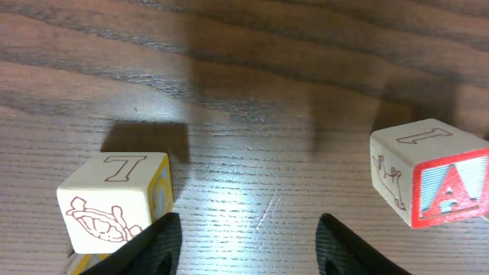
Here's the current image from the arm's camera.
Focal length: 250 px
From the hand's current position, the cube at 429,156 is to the right.
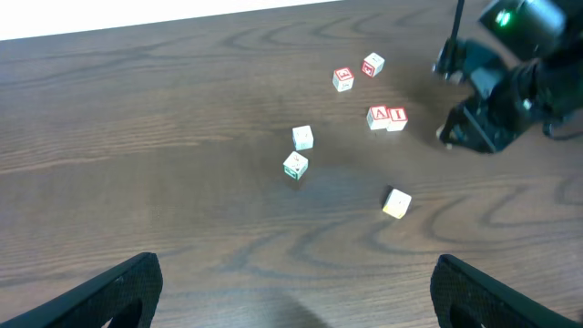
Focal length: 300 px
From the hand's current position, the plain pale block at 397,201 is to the right.
